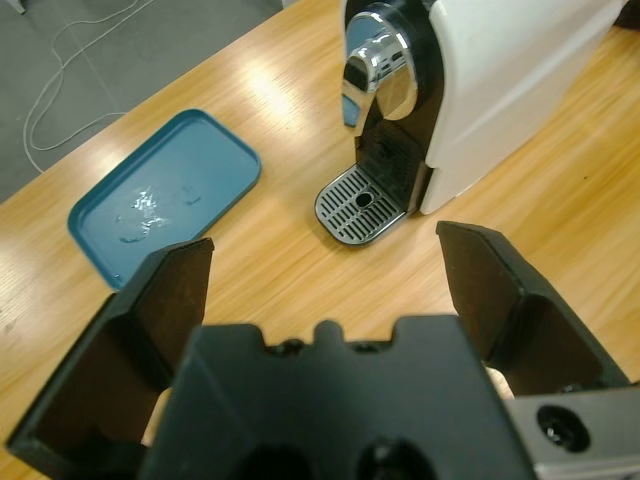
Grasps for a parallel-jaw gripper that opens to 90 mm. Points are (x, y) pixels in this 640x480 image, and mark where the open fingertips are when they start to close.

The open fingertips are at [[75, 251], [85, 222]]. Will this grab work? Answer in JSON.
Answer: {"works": false, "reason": "slips"}

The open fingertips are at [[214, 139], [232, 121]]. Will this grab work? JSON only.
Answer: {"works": true}

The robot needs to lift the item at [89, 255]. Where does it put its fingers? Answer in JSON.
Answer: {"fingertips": [[114, 161], [134, 178]]}

